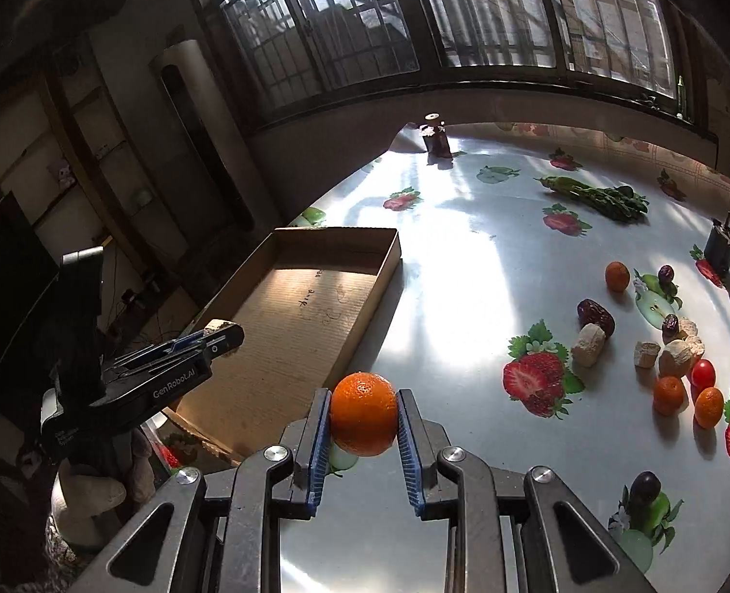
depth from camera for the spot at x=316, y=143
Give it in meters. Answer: approx. 1.618 meters
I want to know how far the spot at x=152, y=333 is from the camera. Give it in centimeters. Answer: approx. 139.1 centimeters
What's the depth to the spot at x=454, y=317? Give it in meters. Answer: approx. 0.282 meters
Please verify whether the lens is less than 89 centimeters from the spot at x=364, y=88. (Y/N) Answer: N
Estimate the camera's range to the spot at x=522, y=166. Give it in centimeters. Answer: approx. 49.2 centimeters
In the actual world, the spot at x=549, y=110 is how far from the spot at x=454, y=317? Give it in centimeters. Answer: approx. 117.9 centimeters
